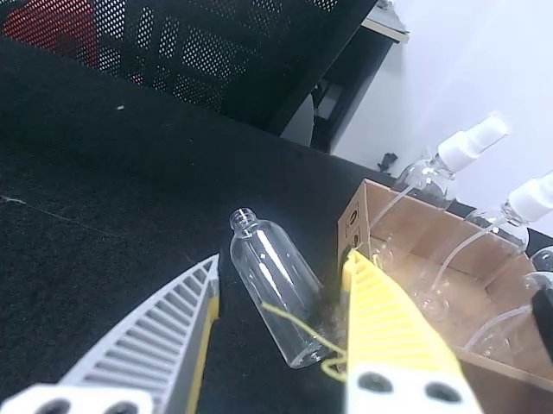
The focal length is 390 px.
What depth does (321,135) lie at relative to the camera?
1.969 meters

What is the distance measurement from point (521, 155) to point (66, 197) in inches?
46.00

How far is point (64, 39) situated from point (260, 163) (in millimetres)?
277

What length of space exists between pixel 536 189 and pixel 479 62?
55.44 inches

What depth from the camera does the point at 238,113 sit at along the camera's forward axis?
481mm

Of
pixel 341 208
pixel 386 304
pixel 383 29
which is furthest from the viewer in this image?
pixel 383 29

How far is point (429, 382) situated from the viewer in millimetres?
75

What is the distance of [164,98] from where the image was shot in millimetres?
423

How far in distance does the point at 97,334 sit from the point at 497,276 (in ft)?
1.060

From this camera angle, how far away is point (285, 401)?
8.58 inches

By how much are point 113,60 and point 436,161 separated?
376mm

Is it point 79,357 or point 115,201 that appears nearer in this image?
point 79,357

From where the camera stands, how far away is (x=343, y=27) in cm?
38.0

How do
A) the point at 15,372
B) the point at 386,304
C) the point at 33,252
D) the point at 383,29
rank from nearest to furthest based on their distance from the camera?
the point at 386,304 → the point at 15,372 → the point at 33,252 → the point at 383,29

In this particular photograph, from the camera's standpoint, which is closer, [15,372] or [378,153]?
[15,372]

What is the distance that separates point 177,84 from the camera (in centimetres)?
47.1

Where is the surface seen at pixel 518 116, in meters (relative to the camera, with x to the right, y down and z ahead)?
(0.732, -0.246, 1.140)

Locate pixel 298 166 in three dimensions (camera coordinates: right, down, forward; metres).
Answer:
(0.034, -0.038, 0.414)

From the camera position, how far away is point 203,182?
33.9 centimetres

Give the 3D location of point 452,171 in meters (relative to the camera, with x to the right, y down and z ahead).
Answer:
(0.132, -0.022, 0.279)

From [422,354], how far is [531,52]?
1404 mm

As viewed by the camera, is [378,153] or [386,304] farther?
[378,153]

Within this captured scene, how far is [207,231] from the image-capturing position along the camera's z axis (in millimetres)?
296
